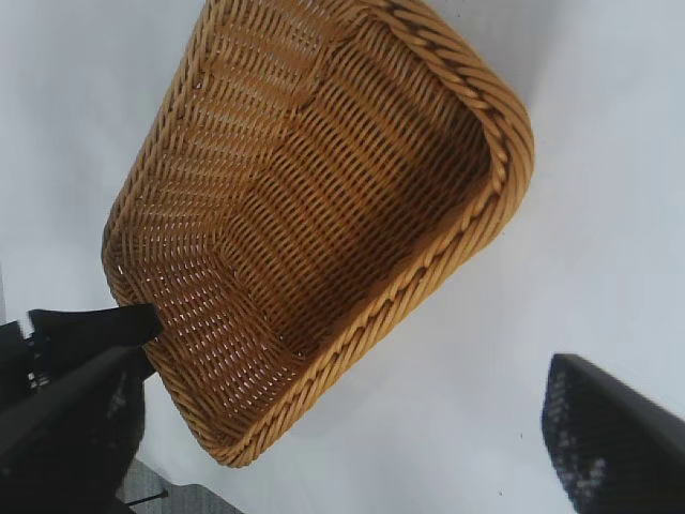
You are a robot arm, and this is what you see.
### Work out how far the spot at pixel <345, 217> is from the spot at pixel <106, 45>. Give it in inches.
11.7

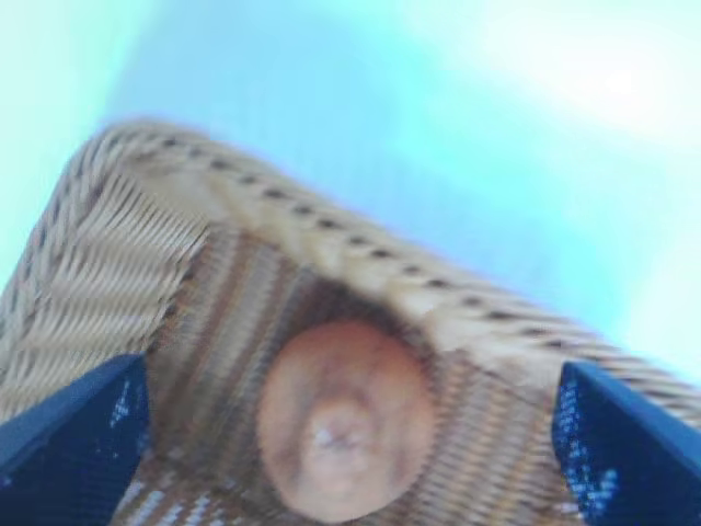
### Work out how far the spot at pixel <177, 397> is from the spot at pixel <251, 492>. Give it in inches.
2.4

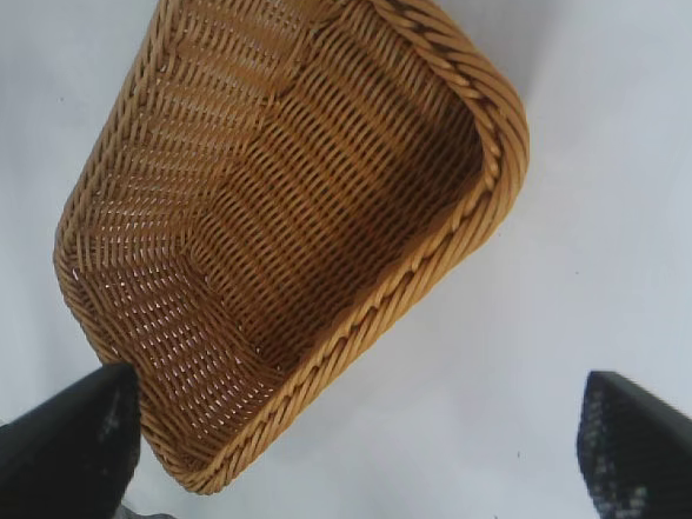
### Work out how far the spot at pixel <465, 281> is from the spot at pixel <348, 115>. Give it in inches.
4.4

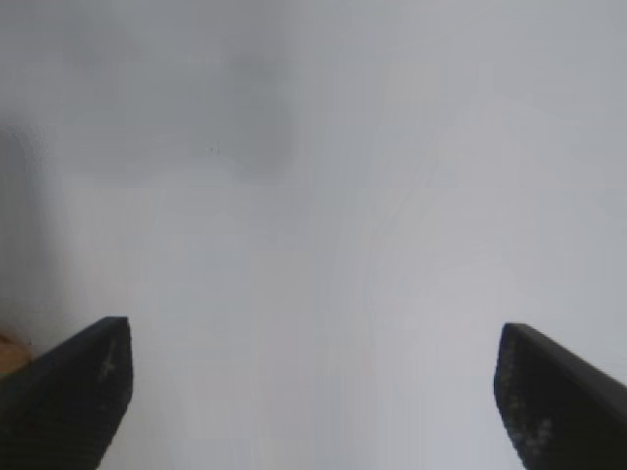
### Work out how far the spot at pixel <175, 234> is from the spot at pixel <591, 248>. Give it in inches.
9.3

